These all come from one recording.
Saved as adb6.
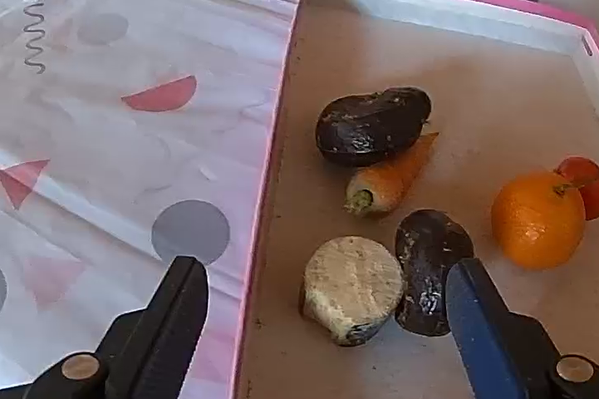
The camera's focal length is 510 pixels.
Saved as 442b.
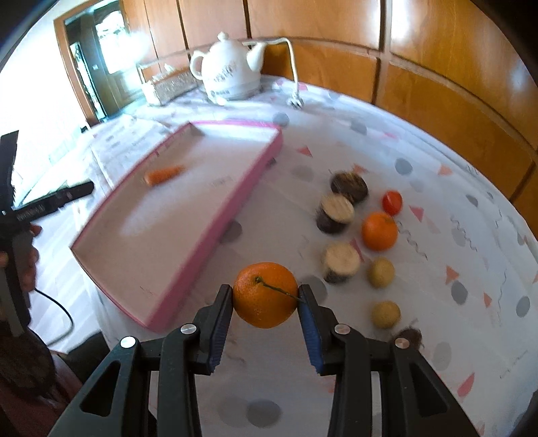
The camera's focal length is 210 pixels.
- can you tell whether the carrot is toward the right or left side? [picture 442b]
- left
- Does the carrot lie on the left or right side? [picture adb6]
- right
